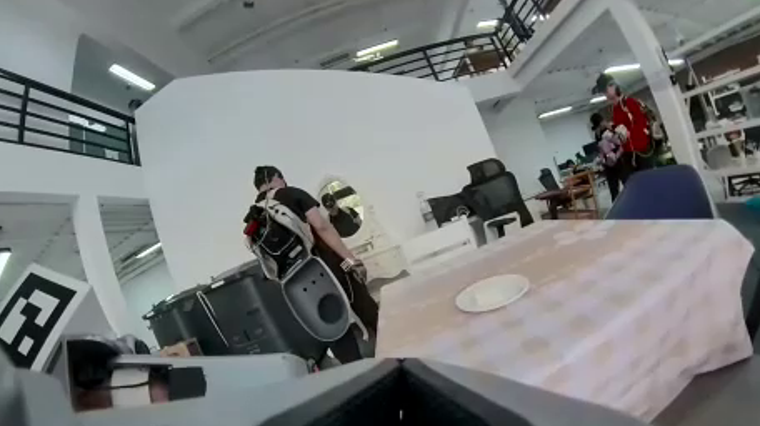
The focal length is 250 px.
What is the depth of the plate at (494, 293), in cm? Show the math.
Real size: about 15.3 cm
Opposite edges: (456, 306), (528, 281)
Apparent size = sqrt((528 - 456)^2 + (306 - 281)^2) = 76 px
Depth = focal length * real size / apparent size = 250 * 15.3 / 76 = 50.3 cm
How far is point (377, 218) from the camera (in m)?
2.359
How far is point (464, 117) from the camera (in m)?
2.422
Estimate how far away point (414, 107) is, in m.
2.377
